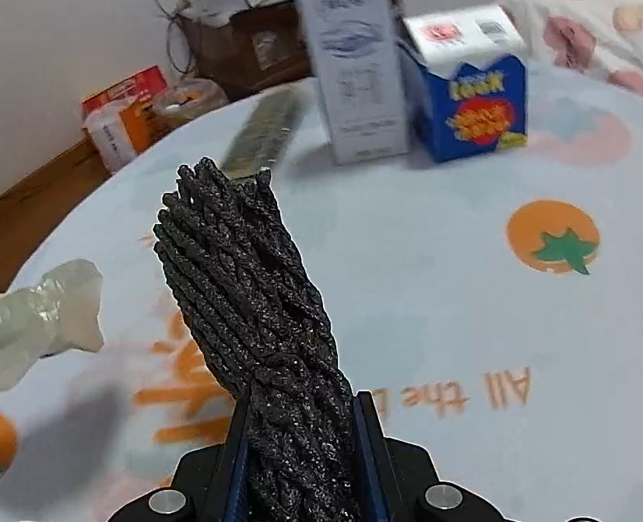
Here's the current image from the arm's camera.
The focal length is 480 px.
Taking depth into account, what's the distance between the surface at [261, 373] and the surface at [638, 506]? about 157mm
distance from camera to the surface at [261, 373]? about 113mm
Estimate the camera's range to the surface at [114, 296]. about 283mm
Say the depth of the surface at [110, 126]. about 1523mm
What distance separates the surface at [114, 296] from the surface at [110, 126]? about 1465mm
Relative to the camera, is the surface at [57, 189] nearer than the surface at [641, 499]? no
